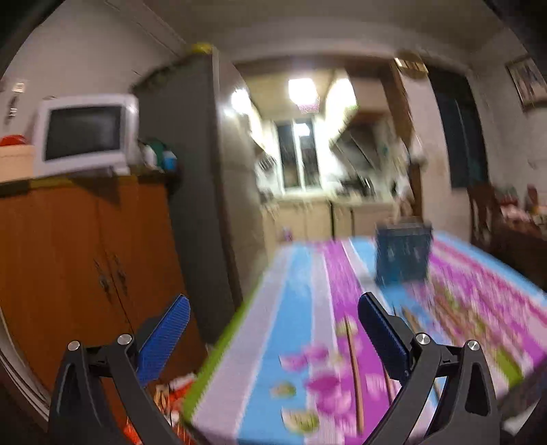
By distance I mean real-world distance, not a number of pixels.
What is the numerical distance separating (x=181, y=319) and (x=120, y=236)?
0.67 meters

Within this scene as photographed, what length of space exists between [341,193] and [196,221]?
2024mm

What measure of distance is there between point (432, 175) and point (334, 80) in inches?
64.55

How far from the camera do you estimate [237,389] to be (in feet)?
0.75

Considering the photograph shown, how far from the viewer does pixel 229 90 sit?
94.3 centimetres

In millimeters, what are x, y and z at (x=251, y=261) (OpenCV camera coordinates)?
(-123, 156, 1177)

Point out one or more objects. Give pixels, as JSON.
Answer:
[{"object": "orange wooden cupboard", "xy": [85, 246]}]

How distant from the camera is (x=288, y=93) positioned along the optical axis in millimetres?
2492

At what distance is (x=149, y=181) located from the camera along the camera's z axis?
0.74 metres

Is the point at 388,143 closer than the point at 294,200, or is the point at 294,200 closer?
the point at 388,143

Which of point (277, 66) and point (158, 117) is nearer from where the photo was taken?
point (158, 117)

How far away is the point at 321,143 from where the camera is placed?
347.6 centimetres

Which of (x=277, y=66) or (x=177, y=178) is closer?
(x=177, y=178)

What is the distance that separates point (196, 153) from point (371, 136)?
2155 millimetres

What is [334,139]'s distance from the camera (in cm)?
268.8

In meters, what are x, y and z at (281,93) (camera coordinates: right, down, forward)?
(0.121, -1.939, 2.472)

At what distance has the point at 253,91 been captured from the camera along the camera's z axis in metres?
2.30

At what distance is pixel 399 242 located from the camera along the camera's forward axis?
0.40m
